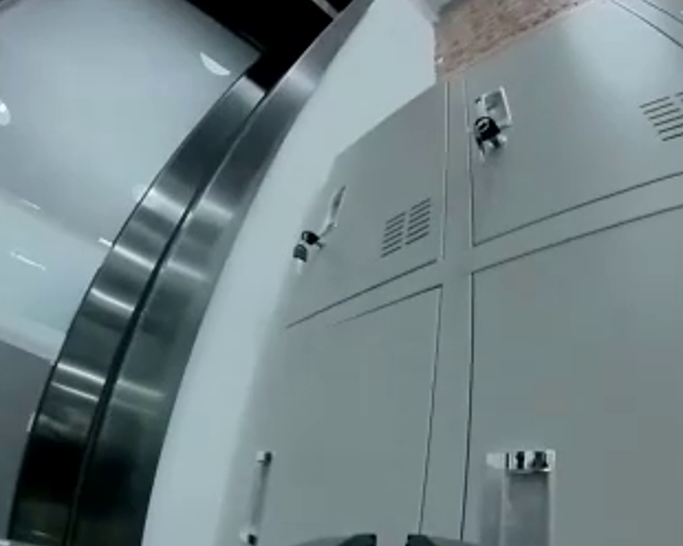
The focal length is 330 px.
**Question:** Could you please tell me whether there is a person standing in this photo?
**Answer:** No, there isn't.

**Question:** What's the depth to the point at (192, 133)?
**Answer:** 0.826 m

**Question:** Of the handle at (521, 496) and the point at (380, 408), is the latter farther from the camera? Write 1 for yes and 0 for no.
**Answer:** 1

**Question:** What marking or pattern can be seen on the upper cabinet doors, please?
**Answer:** The upper doors have groups of short, parallel vent slots.

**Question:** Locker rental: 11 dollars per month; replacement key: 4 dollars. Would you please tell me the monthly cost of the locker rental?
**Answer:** The locker rental costs 11 dollars per month.

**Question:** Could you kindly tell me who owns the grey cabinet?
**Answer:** I'm sorry, but I can't tell from the photo who owns the cabinet.

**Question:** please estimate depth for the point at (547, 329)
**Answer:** 0.186 m

